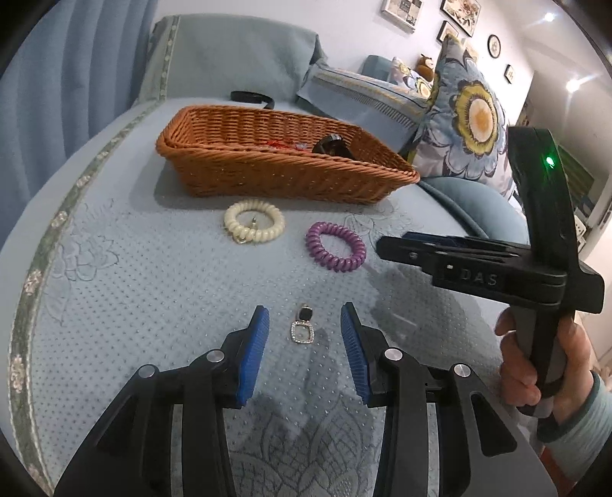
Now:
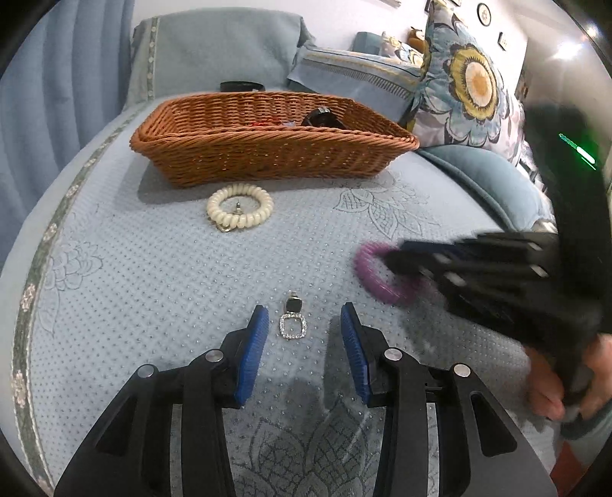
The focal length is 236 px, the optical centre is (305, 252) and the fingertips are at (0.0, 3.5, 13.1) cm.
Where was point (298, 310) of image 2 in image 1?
[308, 318]
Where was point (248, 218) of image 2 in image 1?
[263, 233]
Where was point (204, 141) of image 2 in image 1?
[229, 157]
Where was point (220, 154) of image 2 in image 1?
[241, 170]
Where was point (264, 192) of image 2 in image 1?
[277, 210]
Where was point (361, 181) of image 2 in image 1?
[363, 207]
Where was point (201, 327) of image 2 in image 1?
[218, 328]
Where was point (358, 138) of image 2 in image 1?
[366, 170]
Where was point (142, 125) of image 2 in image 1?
[166, 129]
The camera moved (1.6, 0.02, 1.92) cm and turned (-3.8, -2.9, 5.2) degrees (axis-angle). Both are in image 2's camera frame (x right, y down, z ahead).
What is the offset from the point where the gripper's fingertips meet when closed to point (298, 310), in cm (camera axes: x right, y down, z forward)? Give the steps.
Match in image 1: (308, 318)
Lens distortion: small
Without the rotation = (308, 318) rotated by (3.8, 2.9, -5.2) degrees = (325, 300)
Parallax in x = 325 - 298 = 27 px
Pixels from centre = 325 - 305 = 20 px
Depth = (focal length · move right - pixels from centre · move ahead) / parallax = (236 · 1.6 - 20 · 1.92) / 27 = (377.6 - 38.4) / 27 = 339.2 / 27 = 12.6 cm
Right of the camera = (x - centre x) · depth / focal length = (298 - 305) · 12.6 / 236 = -0.4 cm
Down from the camera = (y - centre y) · depth / focal length = (310 - 252) · 12.6 / 236 = 3.1 cm
Offset = (right, down, depth) - fingertips = (-0.4, 3.1, 12.6) - (0.0, 3.5, 13.1) = (-0.4, -0.4, -0.5) cm
Between the fingers? yes
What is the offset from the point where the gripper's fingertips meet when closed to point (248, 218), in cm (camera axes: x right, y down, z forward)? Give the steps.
Match in image 1: (263, 233)
Lens distortion: small
Without the rotation = (263, 233) rotated by (3.8, 2.9, -5.2) degrees = (273, 221)
Parallax in x = 273 - 248 = 25 px
Pixels from centre = 273 - 305 = -32 px
Depth = (focal length · move right - pixels from centre · move ahead) / parallax = (236 · 1.6 - (-32) · 1.92) / 25 = (377.6 - (-61.44)) / 25 = 439.04 / 25 = 17.6 cm
Right of the camera ≈ -4.4 cm
Down from the camera ≈ -2.7 cm
Offset = (right, down, depth) - fingertips = (-4.4, -2.7, 17.6) - (0.0, 3.5, 13.1) = (-4.4, -6.2, 4.5) cm
Between the fingers? no
